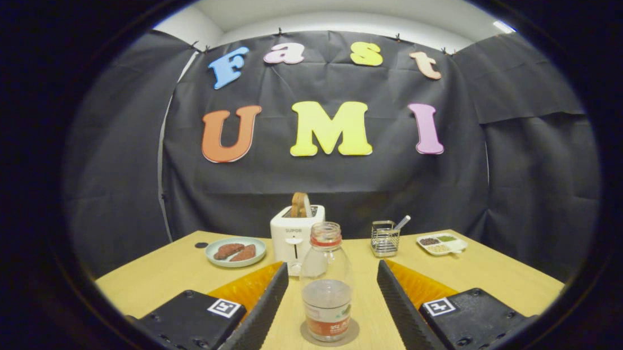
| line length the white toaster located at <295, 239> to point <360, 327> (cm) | 23.6 |
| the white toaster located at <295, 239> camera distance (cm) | 35.5 |
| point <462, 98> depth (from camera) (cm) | 72.2 |
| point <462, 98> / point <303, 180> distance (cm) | 106.7 |
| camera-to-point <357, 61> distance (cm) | 79.6 |
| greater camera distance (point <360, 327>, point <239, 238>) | point <239, 238> |
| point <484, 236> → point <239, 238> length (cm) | 123.1 |
